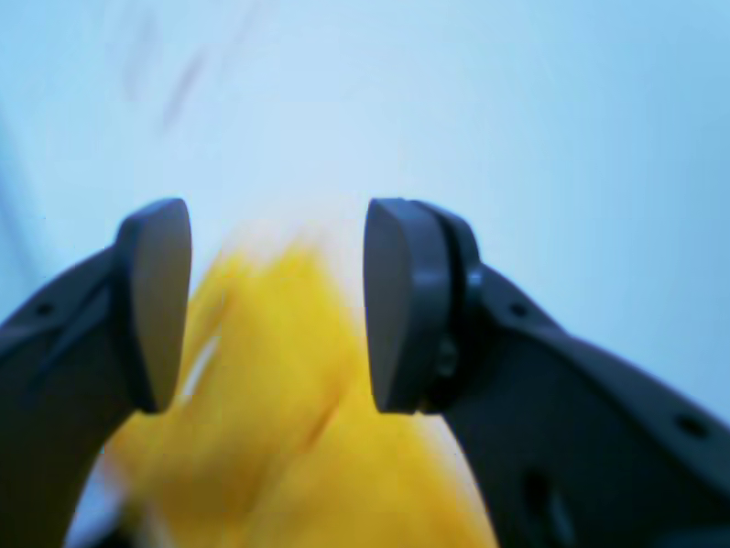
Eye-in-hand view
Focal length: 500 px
How far is the surface at x=167, y=82 away from the surface at x=540, y=364? I need it in inches. Round it. Number only.
11
How long would a straight line from the surface at x=511, y=312 to the surface at x=255, y=253 be? I need it in inches. Round it. Number only.
8
Depth estimate for the surface at x=702, y=280, please. I need it in inches. Round it. Number only.
7
Can you estimate how far the surface at x=702, y=280 is from the surface at x=390, y=152? I need it in inches. Round it. Number only.
5
